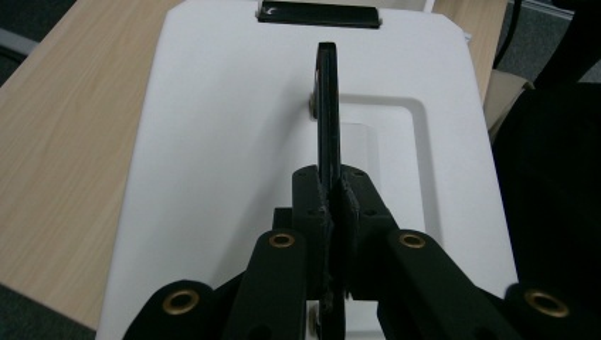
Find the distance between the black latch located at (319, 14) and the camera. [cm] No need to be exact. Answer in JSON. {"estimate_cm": 16}
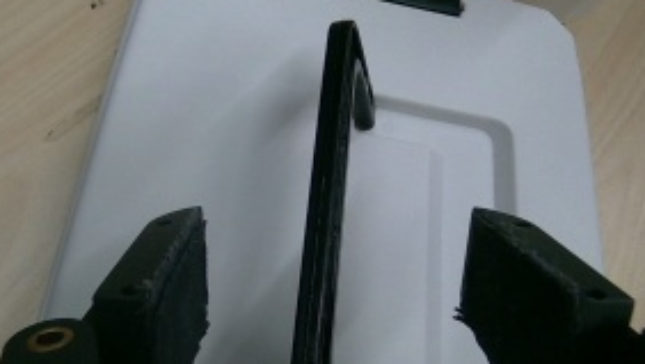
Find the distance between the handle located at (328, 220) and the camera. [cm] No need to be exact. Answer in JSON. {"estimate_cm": 12}
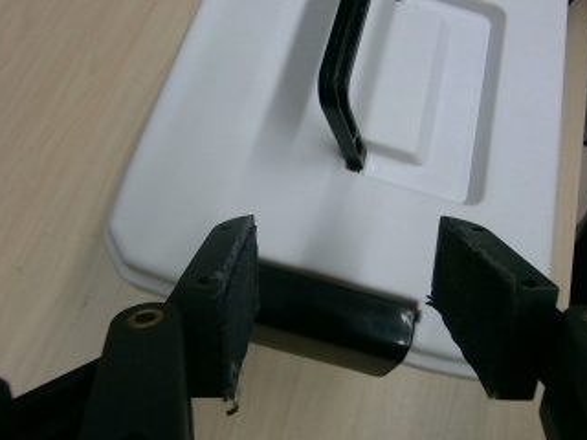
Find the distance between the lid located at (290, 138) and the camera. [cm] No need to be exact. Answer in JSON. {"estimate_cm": 16}
